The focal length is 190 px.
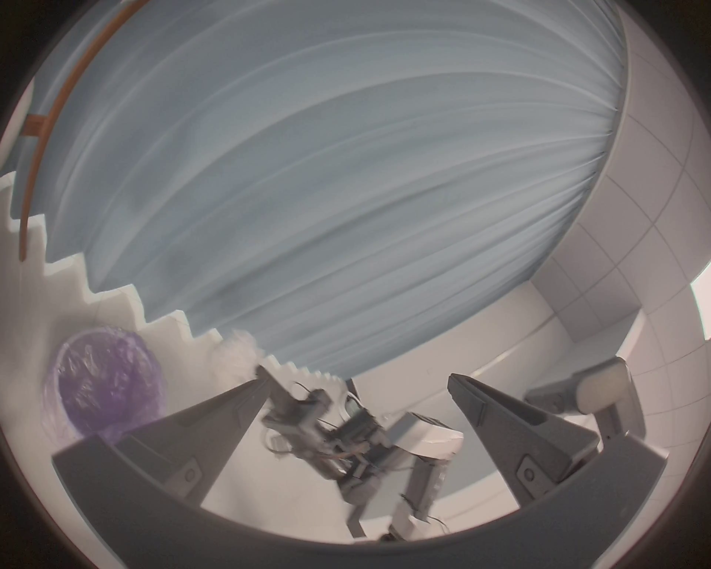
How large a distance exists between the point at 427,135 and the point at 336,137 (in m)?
0.222

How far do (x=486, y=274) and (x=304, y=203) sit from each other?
4.102 ft

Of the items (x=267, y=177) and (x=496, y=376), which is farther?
(x=496, y=376)

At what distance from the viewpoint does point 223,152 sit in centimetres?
22.2

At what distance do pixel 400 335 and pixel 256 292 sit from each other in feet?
3.904

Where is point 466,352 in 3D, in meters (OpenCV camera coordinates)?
(1.257, 0.771, 1.929)

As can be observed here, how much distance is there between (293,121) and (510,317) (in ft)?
8.833

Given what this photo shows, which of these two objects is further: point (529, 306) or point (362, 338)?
point (529, 306)

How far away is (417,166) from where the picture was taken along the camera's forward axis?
38.4 centimetres

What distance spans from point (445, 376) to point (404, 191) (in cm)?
207.0

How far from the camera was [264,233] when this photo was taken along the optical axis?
1.265 feet

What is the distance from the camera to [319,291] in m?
0.692

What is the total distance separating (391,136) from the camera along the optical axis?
14.69 inches

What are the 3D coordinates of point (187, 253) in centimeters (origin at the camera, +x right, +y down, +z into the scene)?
(-42.8, -7.9, 38.2)

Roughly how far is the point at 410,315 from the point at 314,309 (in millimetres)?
680

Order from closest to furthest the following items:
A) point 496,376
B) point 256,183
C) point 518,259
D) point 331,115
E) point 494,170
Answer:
1. point 331,115
2. point 256,183
3. point 494,170
4. point 518,259
5. point 496,376

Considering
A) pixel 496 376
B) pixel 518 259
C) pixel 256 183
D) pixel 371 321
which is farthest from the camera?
pixel 496 376

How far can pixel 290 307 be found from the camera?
2.308 ft

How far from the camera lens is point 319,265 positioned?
1.847 feet

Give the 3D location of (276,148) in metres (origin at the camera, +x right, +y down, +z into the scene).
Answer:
(-0.147, -0.252, 0.290)

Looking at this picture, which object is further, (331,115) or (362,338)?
(362,338)

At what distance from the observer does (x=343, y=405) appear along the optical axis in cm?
167.8

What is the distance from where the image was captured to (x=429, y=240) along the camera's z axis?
65.8 cm
